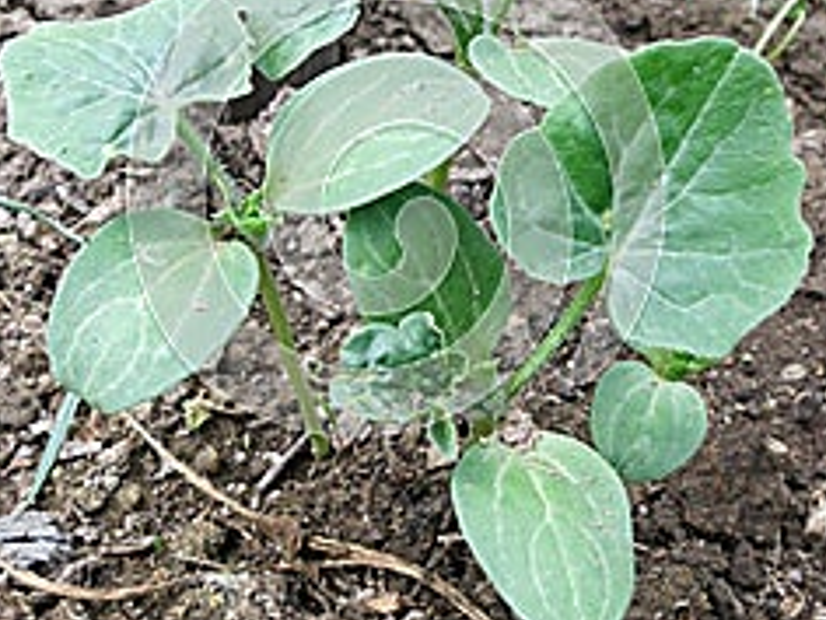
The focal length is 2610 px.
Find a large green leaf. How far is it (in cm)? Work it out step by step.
Location: (663, 194)
Opposite edges: (547, 113), (796, 285)
Span in pixels = sqrt((796 - 547)**2 + (285 - 113)**2) = 303 px
Actual span ~ 6.6 cm
Distance from the camera = focal length * actual span / span in pixels = 2610 * 6.6 / 303 = 56.9 cm
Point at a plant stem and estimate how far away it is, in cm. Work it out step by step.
Location: (264, 292)
Opposite edges: (180, 113), (327, 453)
Span in pixels = sqrt((327 - 180)**2 + (453 - 113)**2) = 370 px
Actual span ~ 8.8 cm
Distance from the camera = focal length * actual span / span in pixels = 2610 * 8.8 / 370 = 62.1 cm
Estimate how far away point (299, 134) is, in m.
0.580
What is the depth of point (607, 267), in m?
0.581
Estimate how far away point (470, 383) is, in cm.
59.3
